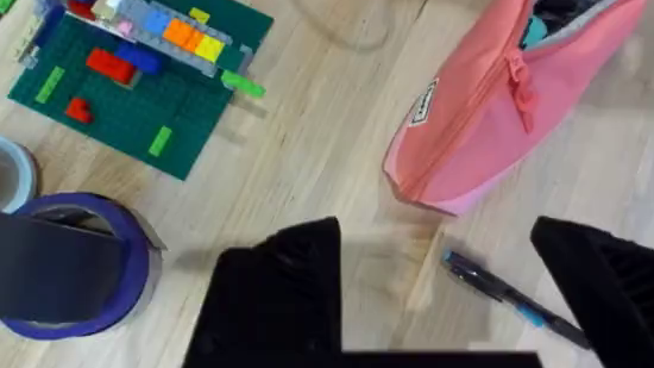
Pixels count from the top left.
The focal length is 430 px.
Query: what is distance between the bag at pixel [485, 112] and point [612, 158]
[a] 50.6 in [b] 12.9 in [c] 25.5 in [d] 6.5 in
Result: d
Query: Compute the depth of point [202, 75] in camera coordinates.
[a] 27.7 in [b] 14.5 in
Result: b
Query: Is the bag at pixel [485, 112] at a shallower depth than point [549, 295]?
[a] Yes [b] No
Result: a
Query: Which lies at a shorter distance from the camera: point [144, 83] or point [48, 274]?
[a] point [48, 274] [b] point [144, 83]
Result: a
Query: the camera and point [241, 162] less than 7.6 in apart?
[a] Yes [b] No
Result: b
